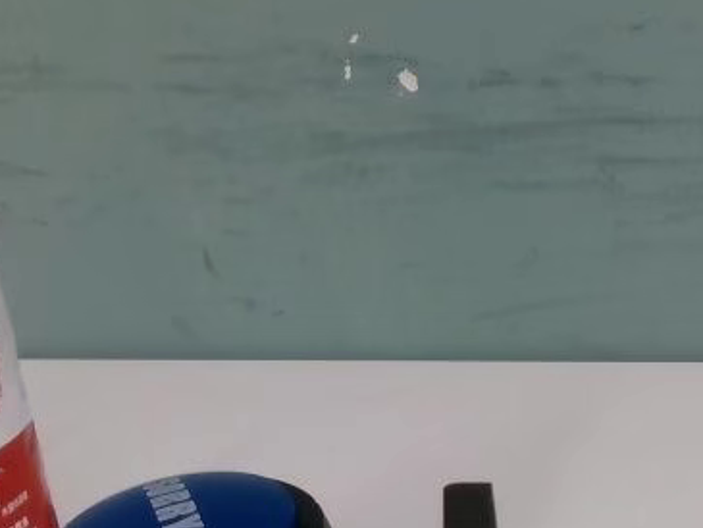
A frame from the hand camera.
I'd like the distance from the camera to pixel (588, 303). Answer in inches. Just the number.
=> 19.2
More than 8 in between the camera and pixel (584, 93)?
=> Yes.
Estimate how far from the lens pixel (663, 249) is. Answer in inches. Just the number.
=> 18.6
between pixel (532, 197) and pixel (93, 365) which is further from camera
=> pixel (93, 365)
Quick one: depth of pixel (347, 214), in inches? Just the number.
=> 20.2
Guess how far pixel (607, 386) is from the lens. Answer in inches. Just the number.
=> 18.3
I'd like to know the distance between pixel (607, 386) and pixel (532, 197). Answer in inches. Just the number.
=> 3.3
